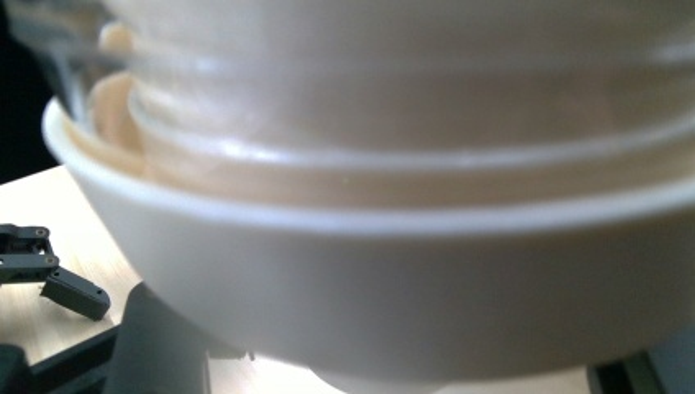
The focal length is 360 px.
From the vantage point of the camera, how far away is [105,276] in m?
0.286

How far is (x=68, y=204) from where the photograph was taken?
37.5cm

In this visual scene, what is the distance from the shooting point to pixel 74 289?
22.9 centimetres

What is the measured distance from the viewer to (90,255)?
12.13 inches
